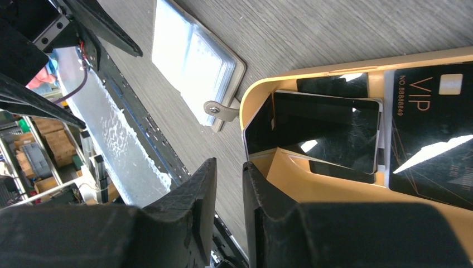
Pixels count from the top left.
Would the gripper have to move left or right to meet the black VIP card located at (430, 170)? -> Right.
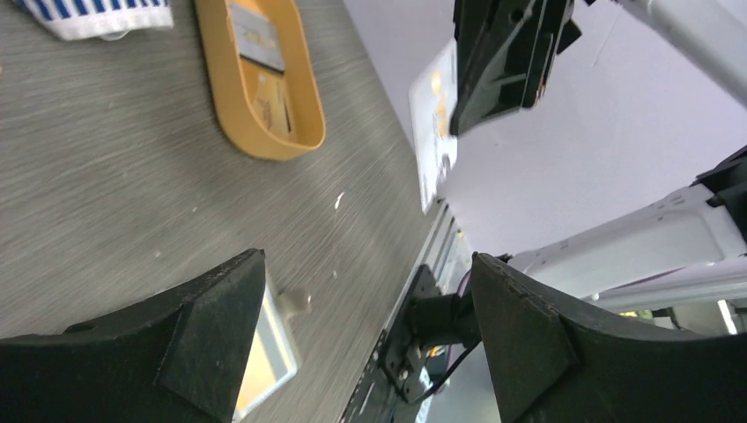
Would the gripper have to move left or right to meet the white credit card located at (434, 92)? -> Right.
